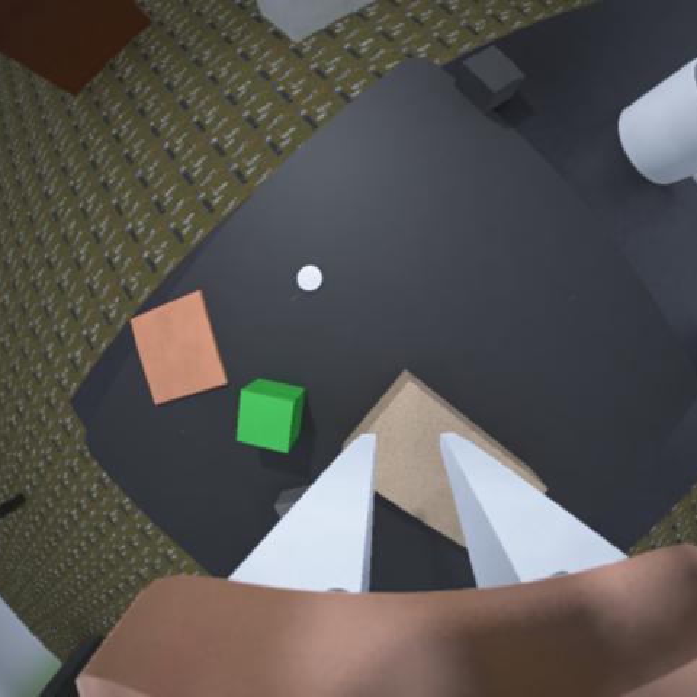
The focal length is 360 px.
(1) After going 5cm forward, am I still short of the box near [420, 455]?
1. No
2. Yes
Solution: 2
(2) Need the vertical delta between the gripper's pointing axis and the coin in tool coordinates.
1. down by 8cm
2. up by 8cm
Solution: 2
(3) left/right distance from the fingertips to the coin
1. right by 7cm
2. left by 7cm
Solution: 2
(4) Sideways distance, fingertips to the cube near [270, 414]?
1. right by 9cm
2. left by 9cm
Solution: 2
